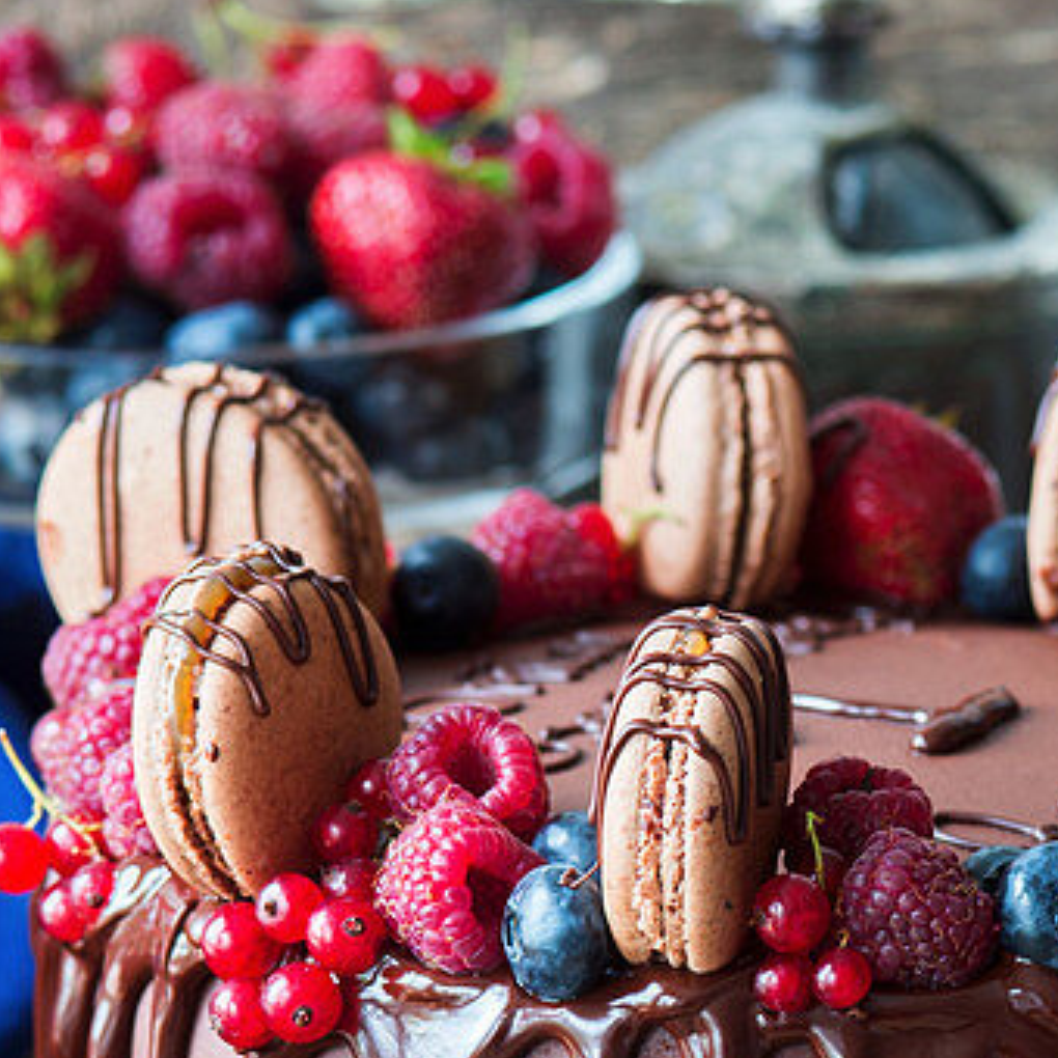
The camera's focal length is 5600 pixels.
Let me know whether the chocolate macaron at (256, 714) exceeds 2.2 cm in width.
Yep.
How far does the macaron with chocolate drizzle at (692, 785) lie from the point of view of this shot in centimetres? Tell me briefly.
The macaron with chocolate drizzle at (692, 785) sits about 63.1 cm away.
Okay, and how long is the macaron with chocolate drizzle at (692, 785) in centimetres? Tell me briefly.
That's around 4.2 cm.
